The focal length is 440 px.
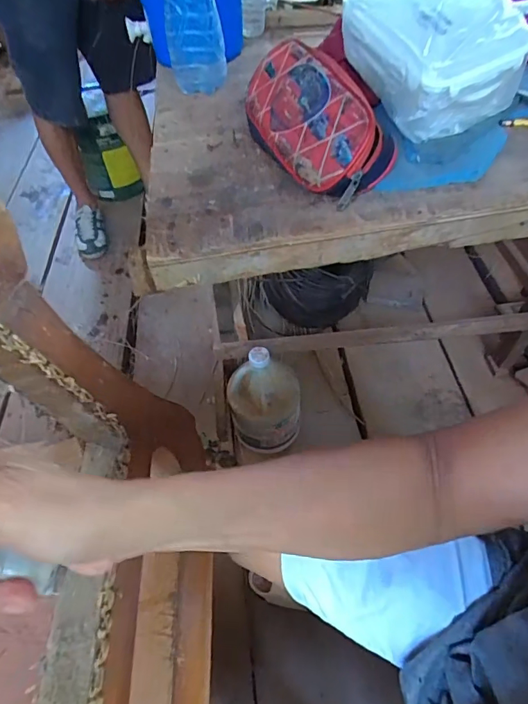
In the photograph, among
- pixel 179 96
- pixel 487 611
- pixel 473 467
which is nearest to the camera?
pixel 473 467

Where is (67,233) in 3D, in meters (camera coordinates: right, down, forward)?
(-0.679, -0.410, 1.509)

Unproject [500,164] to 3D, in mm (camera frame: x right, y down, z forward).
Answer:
(253, -201, 472)

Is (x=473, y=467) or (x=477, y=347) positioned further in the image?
(x=477, y=347)

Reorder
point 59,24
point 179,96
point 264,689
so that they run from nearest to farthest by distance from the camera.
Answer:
point 179,96 < point 264,689 < point 59,24

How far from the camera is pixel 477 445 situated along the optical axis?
0.979 feet

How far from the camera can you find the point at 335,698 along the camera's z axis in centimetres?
74.9

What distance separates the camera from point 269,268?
1.533ft

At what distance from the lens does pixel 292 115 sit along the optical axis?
454 millimetres

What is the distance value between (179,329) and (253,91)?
0.805 metres

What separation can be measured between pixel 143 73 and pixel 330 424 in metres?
0.981

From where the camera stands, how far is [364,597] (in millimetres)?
448

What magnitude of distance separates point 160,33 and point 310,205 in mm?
371

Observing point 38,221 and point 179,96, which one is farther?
point 38,221

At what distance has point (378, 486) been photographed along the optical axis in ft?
0.977

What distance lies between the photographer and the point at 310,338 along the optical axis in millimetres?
928

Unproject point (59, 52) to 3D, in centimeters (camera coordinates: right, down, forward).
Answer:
(-50.3, -73.8, 107.1)

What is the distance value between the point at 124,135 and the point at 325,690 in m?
1.542

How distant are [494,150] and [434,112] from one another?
144 millimetres

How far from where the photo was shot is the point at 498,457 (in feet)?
0.921

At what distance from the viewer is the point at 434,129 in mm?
467

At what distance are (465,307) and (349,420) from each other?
1.644ft

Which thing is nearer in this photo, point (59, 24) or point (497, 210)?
point (497, 210)
